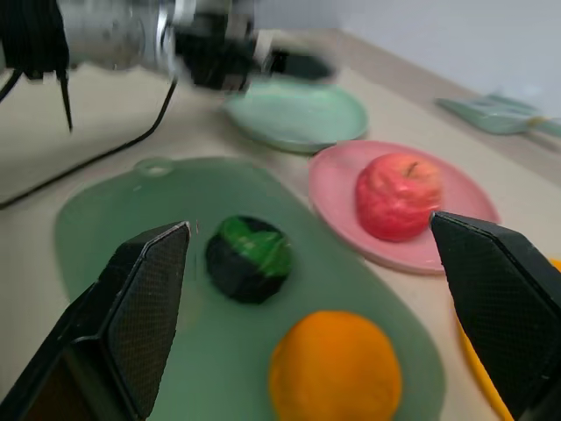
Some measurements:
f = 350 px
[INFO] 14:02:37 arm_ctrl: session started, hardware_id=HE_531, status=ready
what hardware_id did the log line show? HE_531
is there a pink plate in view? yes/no Yes, there is
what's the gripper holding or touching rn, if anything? Nothing, the jaws are open
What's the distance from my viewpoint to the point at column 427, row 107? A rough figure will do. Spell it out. Fifty-seven centimetres
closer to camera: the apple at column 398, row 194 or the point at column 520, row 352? The point at column 520, row 352
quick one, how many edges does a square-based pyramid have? A square-based pyramid has 8 edges.
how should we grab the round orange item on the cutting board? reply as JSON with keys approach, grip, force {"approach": "from above, centred on the item", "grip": "jaws on opposite sides around its widest part", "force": "light, just enough to stop it slipping"}
